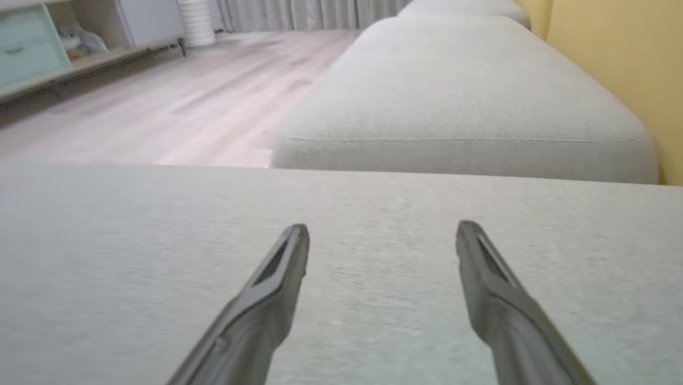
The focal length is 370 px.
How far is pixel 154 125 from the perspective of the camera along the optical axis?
1670 mm

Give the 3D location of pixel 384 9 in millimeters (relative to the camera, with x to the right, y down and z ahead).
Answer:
(386, -1645, 3332)

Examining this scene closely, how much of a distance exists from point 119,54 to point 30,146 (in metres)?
1.03

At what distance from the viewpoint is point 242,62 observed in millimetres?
2588

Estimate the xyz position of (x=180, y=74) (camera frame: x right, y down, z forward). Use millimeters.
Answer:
(-1015, -746, 2451)

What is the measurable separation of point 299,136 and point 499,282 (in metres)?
0.49

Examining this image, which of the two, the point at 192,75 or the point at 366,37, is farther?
the point at 192,75

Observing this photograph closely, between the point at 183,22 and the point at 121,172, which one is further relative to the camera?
the point at 183,22

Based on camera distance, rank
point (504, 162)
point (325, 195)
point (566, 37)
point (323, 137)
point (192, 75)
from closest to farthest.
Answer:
point (325, 195)
point (504, 162)
point (323, 137)
point (566, 37)
point (192, 75)

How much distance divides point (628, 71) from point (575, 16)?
442mm

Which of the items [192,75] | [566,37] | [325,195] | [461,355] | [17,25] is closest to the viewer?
[461,355]

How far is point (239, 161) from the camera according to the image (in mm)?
1278

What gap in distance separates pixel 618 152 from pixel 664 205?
0.23 m

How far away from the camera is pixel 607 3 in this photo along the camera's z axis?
0.72m

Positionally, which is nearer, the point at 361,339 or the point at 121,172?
the point at 361,339

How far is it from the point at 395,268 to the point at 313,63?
7.690ft

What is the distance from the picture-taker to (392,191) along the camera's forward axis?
307mm

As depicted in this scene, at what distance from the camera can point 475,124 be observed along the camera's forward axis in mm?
492

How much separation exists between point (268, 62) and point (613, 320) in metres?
2.61

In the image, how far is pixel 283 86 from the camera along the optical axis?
201.8cm

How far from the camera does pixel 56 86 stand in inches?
92.79

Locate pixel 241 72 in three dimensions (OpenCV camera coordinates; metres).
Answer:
(-0.612, -0.741, 2.364)

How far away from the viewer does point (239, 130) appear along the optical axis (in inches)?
59.62
